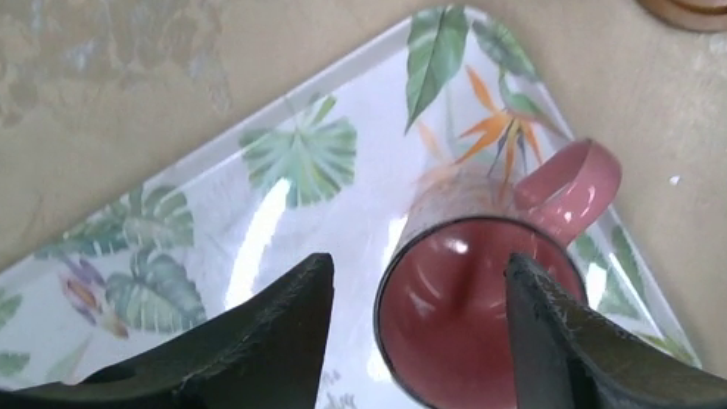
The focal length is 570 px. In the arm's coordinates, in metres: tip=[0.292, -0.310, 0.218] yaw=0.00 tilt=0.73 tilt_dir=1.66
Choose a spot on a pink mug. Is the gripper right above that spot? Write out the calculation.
Pink mug: at (440, 325)
Going straight down, the gripper lands at: (445, 203)
Gap right in the image ≈ -0.007 m
Gap up in the image ≈ -0.076 m
Image right, in the arm's axes = (cos(yaw), sin(yaw)) = (cos(0.00), sin(0.00)) = (1.000, 0.000)
Image up, in the arm's axes = (-sin(yaw), cos(yaw)) = (0.000, 1.000)
Move = gap right × image right + gap up × image up = -0.007 × (1.000, 0.000) + (-0.076) × (0.000, 1.000) = (-0.007, -0.076) m
Target = tip + move = (0.292, -0.310) + (-0.007, -0.076) = (0.285, -0.386) m
Distance to move = √((-0.007)² + (-0.076)²) = 0.076 m
Lined up (within 0.02 m)? 0.076 ≥ 0.02, so no
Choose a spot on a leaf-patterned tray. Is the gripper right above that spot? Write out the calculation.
Leaf-patterned tray: at (323, 171)
Going straight down, the gripper lands at: (445, 203)
Gap right in the image ≈ -0.081 m
Gap up in the image ≈ 0.003 m
Image right, in the arm's axes = (cos(yaw), sin(yaw)) = (cos(0.00), sin(0.00)) = (1.000, 0.000)
Image up, in the arm's axes = (-sin(yaw), cos(yaw)) = (0.000, 1.000)
Move = gap right × image right + gap up × image up = -0.081 × (1.000, 0.000) + 0.003 × (0.000, 1.000) = (-0.081, 0.003) m
Target = tip + move = (0.292, -0.310) + (-0.081, 0.003) = (0.211, -0.307) m
Distance to move = √((-0.081)² + 0.003²) = 0.081 m
Lined up (within 0.02 m)? 0.081 ≥ 0.02, so no
